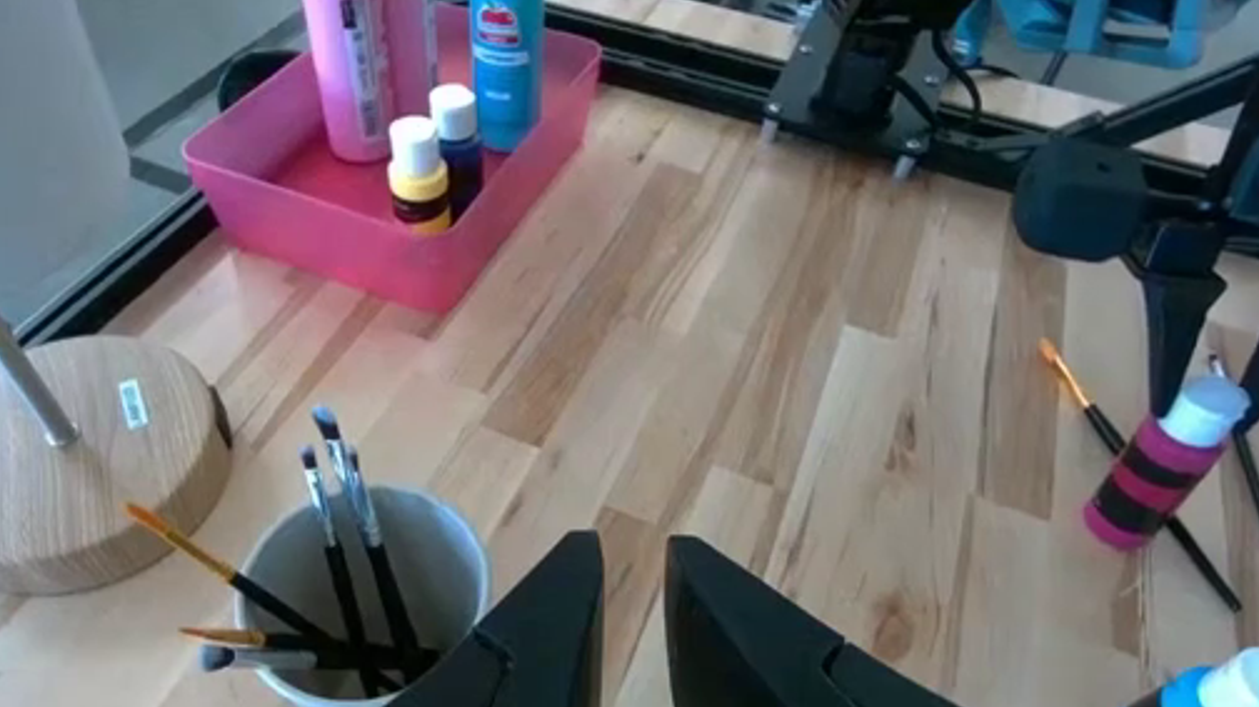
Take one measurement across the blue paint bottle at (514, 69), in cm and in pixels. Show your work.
Actual span ≈ 4.7 cm
Edges: (473, 69), (540, 69)
Span in the image = 540 - 473 = 67 px
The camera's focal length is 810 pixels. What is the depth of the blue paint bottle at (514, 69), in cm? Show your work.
Distance = focal length * actual span / span in the image = 810 * 4.7 / 67 = 56.8 cm
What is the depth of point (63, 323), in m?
0.462
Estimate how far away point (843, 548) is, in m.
0.412
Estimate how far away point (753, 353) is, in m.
0.495
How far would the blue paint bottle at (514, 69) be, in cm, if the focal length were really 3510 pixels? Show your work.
Distance = focal length * actual span / span in the image = 3510 * 4.7 / 67 = 246.2 cm
